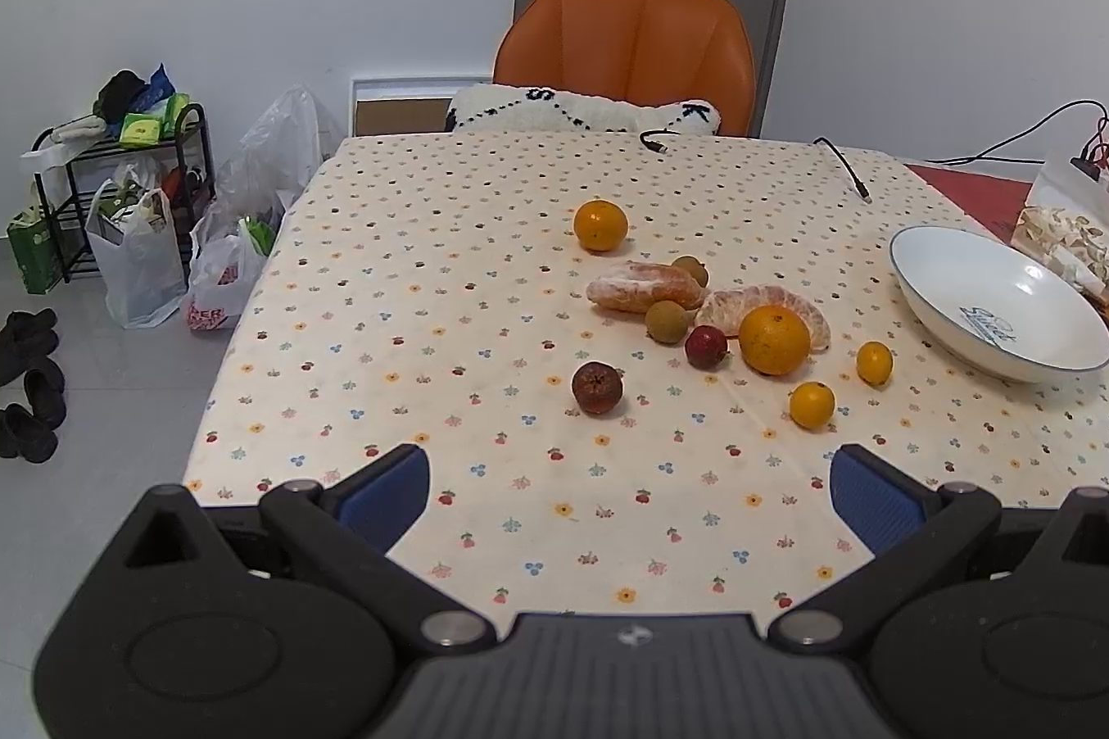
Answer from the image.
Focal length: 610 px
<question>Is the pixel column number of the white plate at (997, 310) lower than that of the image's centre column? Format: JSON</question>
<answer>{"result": "no"}</answer>
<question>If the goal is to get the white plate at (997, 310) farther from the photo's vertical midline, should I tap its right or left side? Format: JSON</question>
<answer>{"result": "left"}</answer>
